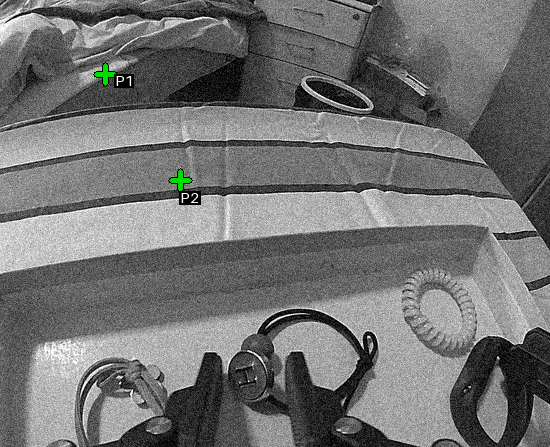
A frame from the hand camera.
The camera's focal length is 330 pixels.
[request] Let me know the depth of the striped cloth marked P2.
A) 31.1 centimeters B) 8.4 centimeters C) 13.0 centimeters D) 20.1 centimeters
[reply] D
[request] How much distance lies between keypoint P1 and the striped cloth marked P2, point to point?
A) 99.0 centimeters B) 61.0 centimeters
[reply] B
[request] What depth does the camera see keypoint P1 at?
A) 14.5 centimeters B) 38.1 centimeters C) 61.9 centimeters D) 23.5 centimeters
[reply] C
